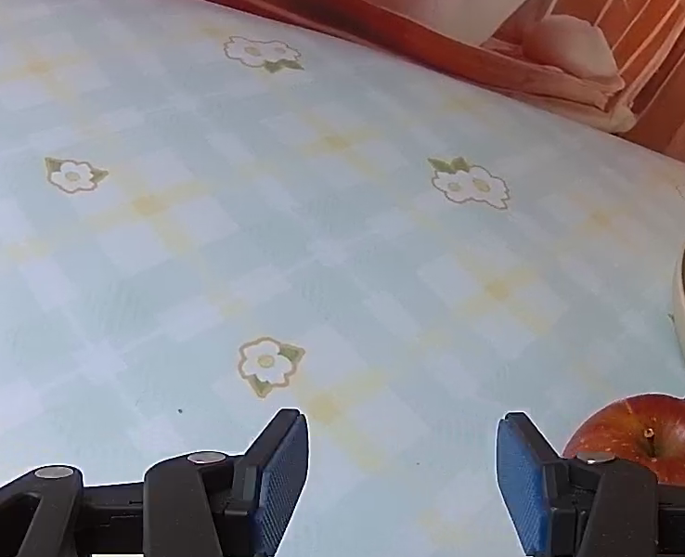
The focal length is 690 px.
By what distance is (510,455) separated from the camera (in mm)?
127

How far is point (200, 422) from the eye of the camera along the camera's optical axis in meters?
0.22

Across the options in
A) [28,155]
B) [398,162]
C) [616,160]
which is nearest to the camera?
[28,155]

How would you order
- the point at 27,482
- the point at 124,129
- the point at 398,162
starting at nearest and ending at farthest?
the point at 27,482 → the point at 124,129 → the point at 398,162

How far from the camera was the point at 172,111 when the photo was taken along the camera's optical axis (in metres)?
0.32

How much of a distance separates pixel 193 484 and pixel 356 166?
25.2 centimetres

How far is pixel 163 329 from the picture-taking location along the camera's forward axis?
0.772 feet

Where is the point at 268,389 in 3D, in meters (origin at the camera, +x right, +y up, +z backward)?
(-0.025, -0.038, -0.233)

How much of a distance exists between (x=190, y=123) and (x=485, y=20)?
0.967 feet

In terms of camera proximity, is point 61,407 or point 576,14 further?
point 576,14

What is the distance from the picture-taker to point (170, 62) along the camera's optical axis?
0.34 meters

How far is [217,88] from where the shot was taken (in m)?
0.34

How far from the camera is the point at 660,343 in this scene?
31.3 centimetres

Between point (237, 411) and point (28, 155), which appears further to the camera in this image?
point (28, 155)

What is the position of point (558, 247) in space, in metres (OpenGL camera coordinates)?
(0.108, 0.015, -0.338)

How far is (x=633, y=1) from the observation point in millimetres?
485

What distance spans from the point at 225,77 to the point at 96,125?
0.269 feet

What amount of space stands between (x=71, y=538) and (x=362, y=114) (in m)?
0.31

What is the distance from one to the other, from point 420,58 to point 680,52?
0.23 meters

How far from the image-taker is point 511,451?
127 mm

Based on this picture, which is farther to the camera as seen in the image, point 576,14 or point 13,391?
point 576,14

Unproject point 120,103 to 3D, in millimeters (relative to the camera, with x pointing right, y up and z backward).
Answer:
(-106, 81, -308)

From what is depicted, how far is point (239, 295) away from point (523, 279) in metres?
0.13
